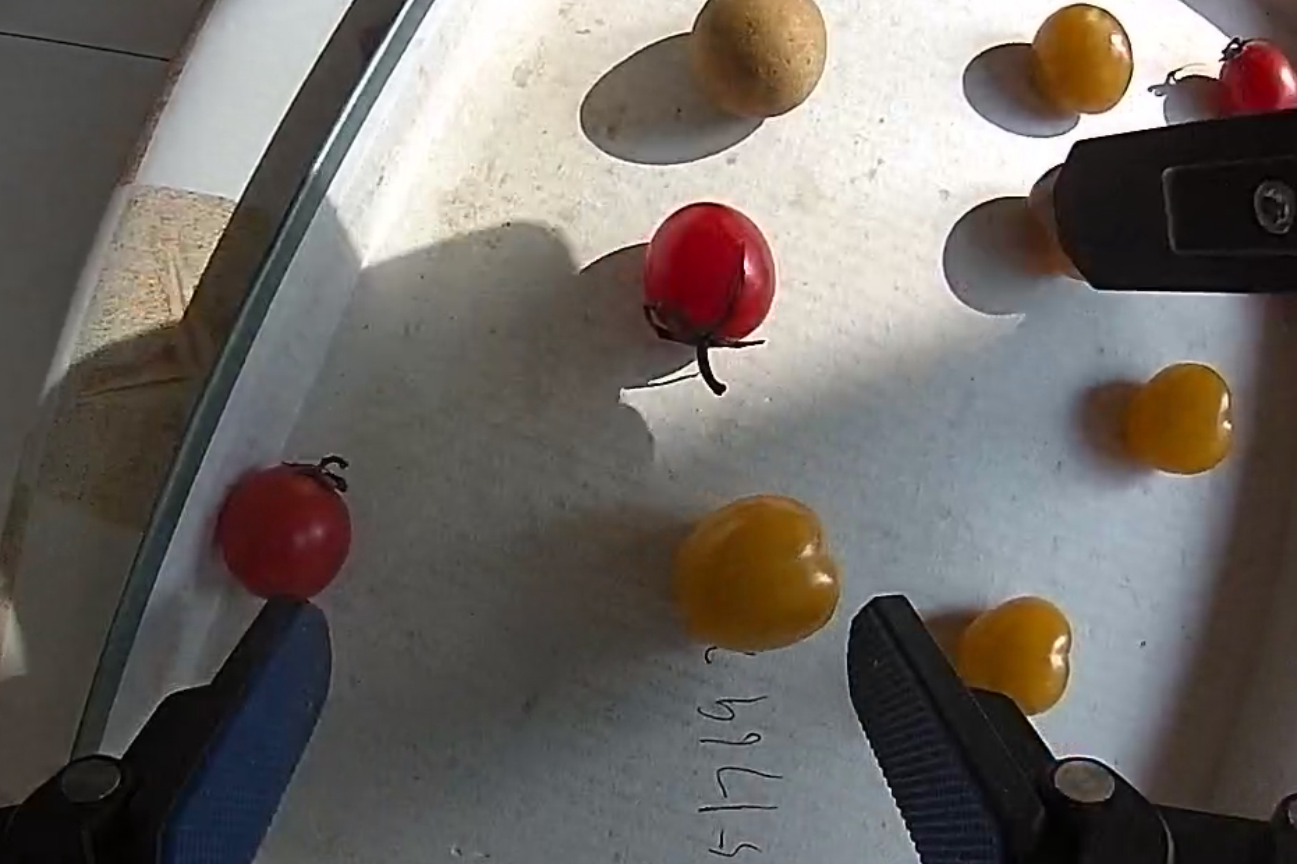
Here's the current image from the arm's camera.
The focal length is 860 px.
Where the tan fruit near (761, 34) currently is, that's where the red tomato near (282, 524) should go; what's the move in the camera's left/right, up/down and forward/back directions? Right: 7.8 centimeters; up: 8.1 centimeters; forward: 0.6 centimeters.
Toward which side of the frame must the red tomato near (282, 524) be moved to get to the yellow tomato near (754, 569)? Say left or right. Right.
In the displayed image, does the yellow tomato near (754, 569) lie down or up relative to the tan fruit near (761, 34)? Down.
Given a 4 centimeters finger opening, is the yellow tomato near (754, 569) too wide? No.
